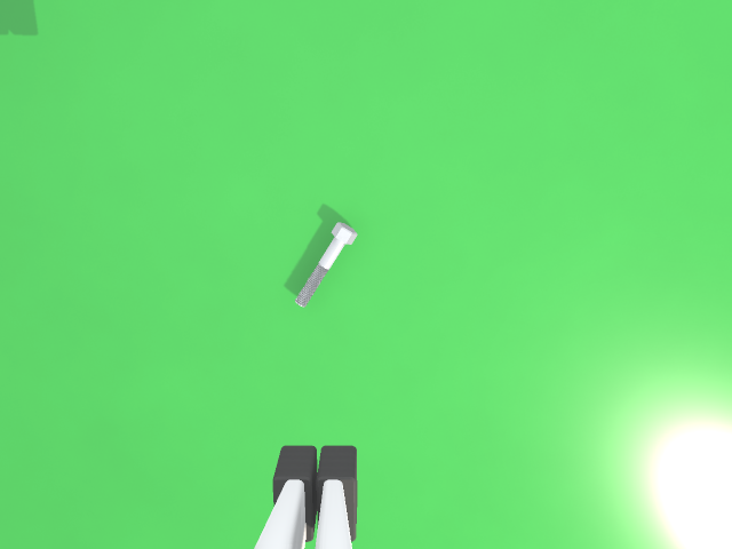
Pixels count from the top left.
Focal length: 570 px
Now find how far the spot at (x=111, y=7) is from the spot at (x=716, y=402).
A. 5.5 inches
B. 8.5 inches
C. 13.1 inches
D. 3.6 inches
C

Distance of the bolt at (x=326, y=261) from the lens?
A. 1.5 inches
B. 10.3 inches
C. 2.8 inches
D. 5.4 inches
B

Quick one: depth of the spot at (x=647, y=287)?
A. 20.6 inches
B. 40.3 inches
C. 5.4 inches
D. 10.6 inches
D

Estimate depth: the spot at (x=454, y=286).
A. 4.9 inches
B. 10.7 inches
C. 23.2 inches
B

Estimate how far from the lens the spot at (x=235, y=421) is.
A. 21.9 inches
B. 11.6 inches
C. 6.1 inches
B

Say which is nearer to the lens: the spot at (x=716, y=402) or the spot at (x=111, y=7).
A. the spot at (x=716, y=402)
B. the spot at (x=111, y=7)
B

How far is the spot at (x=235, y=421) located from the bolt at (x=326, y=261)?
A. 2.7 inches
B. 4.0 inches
B

